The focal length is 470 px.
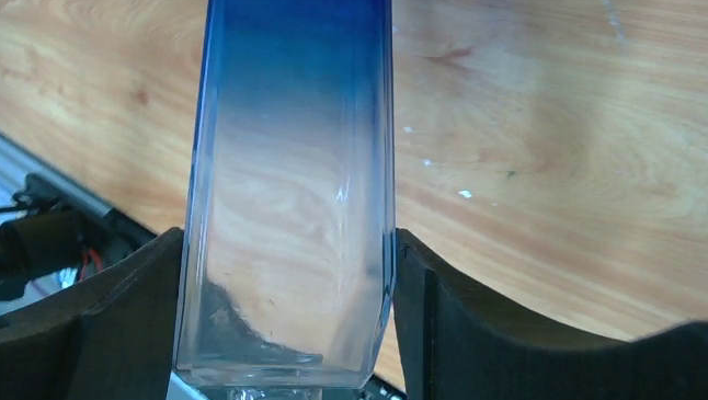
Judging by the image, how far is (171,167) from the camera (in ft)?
1.230

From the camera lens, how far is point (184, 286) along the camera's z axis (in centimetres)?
12.3

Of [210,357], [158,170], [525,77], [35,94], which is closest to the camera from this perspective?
[210,357]

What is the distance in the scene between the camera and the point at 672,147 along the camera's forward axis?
20.8 centimetres

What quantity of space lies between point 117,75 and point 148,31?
5.8 centimetres

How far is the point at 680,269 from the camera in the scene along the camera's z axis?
0.712 feet

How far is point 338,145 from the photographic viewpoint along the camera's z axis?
0.457 feet

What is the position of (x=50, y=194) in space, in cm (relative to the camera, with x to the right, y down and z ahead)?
(-32.4, -0.5, 47.3)

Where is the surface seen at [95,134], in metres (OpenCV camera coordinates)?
(-0.244, -0.062, 0.421)

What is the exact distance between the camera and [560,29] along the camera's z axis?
216 millimetres

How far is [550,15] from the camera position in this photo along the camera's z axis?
0.217 m

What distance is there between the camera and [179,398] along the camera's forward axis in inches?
17.29

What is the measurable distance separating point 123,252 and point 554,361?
44.5 centimetres

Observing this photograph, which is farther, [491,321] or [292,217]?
[292,217]

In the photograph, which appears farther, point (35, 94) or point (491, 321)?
point (35, 94)

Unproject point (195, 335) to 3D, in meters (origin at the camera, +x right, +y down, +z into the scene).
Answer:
(-0.041, 0.035, 0.119)

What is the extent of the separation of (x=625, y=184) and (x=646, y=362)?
0.201 m

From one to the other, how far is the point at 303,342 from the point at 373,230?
0.118 feet

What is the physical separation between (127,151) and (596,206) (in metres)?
0.361

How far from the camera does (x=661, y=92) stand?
204mm

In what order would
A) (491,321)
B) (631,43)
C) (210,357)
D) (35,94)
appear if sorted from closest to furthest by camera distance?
(491,321)
(210,357)
(631,43)
(35,94)

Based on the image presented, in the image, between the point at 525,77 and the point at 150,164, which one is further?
the point at 150,164

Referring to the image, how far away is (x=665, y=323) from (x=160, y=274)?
0.221 meters
